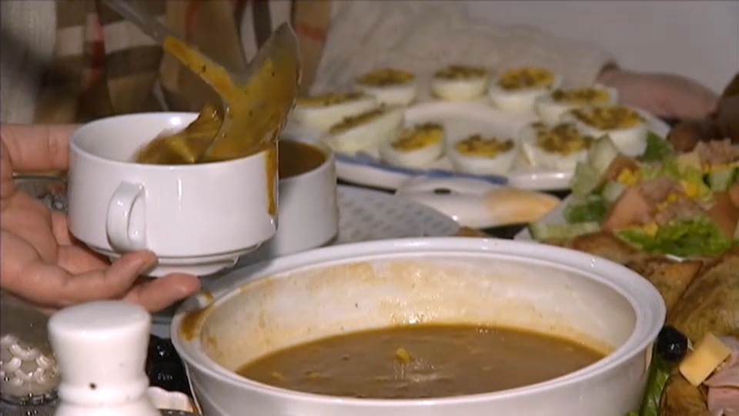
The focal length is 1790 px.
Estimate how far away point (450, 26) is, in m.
1.420
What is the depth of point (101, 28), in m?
1.249
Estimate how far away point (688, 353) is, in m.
0.791
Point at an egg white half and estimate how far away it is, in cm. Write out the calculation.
Pixel: (560, 109)
Edges: (535, 111), (617, 93)
Span in the image = √((617 − 535)² + (111 − 93)²) = 84 px
Physical span ≈ 5.9 cm
Depth = focal length × physical span ÷ span in the image = 1790 × 5.9 ÷ 84 = 125.7 cm
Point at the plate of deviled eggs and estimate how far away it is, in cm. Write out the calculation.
Pixel: (469, 126)
Edges: (288, 129), (667, 126)
Span in the image = √((667 − 288)² + (129 − 126)²) = 379 px
Physical span ≈ 26.0 cm
Depth = focal length × physical span ÷ span in the image = 1790 × 26.0 ÷ 379 = 122.8 cm
